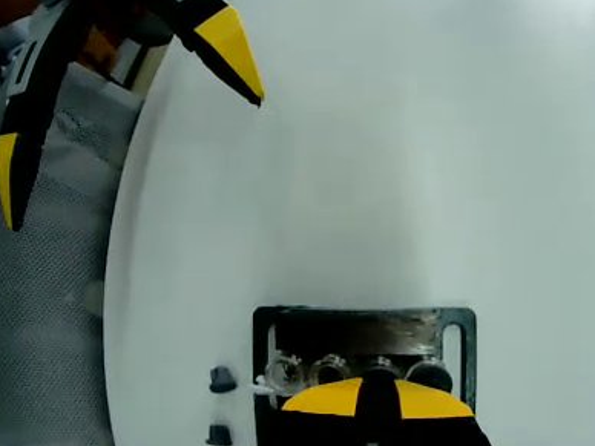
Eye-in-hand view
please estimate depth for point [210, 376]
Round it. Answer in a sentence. Point [210, 376] lies at roughly 0.20m from the camera.
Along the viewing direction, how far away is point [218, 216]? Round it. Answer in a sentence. Point [218, 216] has a depth from the camera of 0.24m.
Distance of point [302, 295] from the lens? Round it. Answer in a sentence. Point [302, 295] appears at a camera distance of 0.20m.
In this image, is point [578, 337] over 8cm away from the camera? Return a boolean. true
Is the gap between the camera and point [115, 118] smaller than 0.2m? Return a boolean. false
